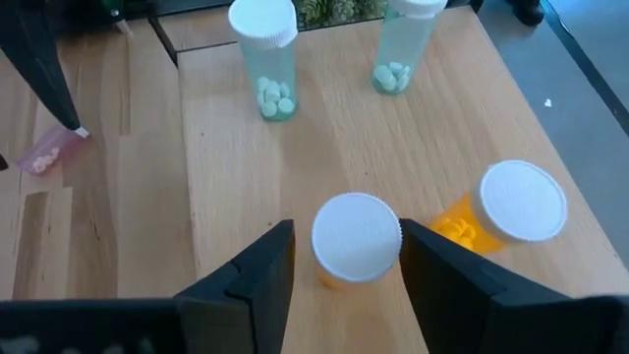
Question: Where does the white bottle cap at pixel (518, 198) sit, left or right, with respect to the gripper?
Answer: Right

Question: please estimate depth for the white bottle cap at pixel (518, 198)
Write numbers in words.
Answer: Ten centimetres

